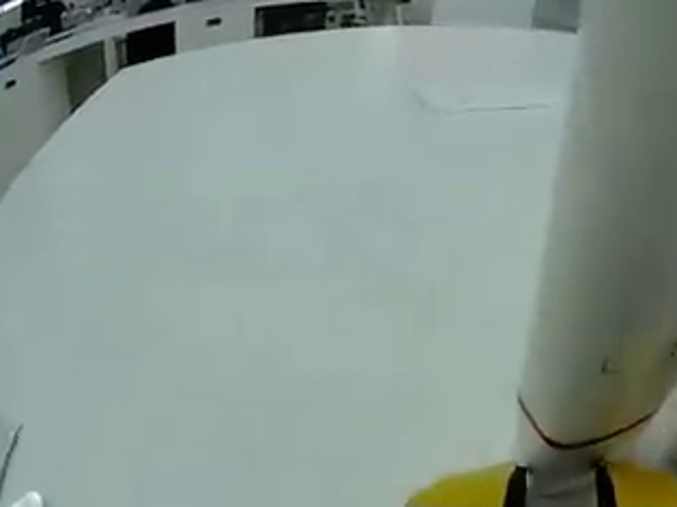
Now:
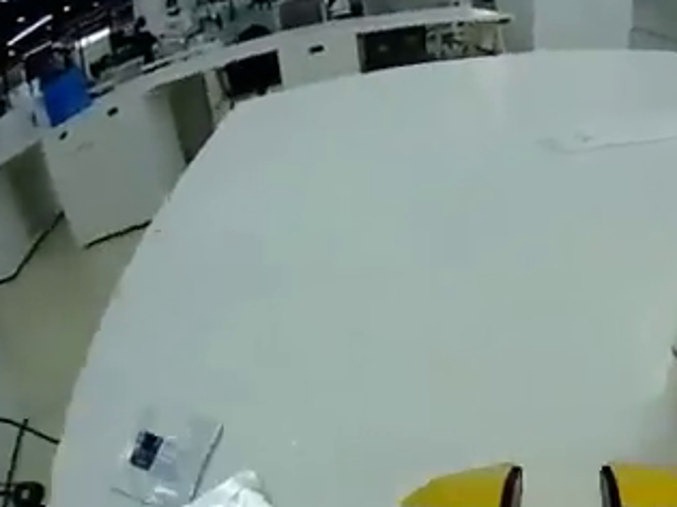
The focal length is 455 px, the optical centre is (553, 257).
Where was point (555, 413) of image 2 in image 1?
[396, 423]
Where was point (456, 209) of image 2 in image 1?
[308, 169]
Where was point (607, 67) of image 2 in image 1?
[503, 43]
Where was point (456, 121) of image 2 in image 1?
[331, 83]
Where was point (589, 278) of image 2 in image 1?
[454, 247]
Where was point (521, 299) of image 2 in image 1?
[365, 272]
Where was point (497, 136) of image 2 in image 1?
[371, 98]
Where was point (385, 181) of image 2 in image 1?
[240, 140]
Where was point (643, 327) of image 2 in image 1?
[519, 309]
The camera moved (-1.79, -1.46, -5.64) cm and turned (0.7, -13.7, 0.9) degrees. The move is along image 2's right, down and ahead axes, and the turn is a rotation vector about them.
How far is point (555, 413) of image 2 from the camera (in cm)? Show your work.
Match in image 1: (396, 423)
Lens distortion: too large to triangulate
Depth ≈ 20.0 cm
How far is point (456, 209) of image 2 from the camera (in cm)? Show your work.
Match in image 1: (308, 169)
Lens distortion: too large to triangulate
Depth ≈ 35.2 cm
